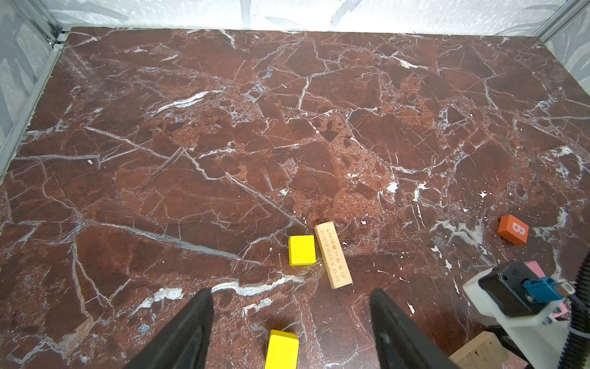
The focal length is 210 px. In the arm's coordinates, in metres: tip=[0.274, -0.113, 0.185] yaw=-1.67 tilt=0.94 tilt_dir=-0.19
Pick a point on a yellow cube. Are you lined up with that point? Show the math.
Yellow cube: at (281, 347)
Going straight down, the gripper lands at: (275, 298)
Error right in the image: about 0.005 m
Error up in the image: about -0.042 m
Image right, in the arm's axes = (cos(yaw), sin(yaw)) = (cos(-1.67), sin(-1.67)) = (-0.099, -0.995)
Image up, in the arm's axes = (-sin(yaw), cos(yaw)) = (0.995, -0.099)
Move = error right * image right + error up * image up = 0.005 * (-0.099, -0.995) + (-0.042) * (0.995, -0.099) = (-0.042, -0.001) m
New position = tip + move = (0.274, -0.113) + (-0.042, -0.001) = (0.232, -0.114) m
Length of the move = sqrt((-0.042)^2 + (-0.001)^2) = 0.042 m
Lined up (within 0.02 m)? 0.042 >= 0.02, so no
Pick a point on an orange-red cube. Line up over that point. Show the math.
Orange-red cube: at (513, 229)
Going straight down, the gripper lands at: (275, 298)
Error right in the image: about 0.350 m
Error up in the image: about 0.081 m
Image right, in the arm's axes = (cos(yaw), sin(yaw)) = (cos(-1.67), sin(-1.67)) = (-0.099, -0.995)
Image up, in the arm's axes = (-sin(yaw), cos(yaw)) = (0.995, -0.099)
Move = error right * image right + error up * image up = 0.350 * (-0.099, -0.995) + 0.081 * (0.995, -0.099) = (0.046, -0.356) m
New position = tip + move = (0.274, -0.113) + (0.046, -0.356) = (0.320, -0.469) m
Length of the move = sqrt(0.046^2 + (-0.356)^2) = 0.359 m
Lined up already (within 0.02 m)? 0.359 >= 0.02, so no
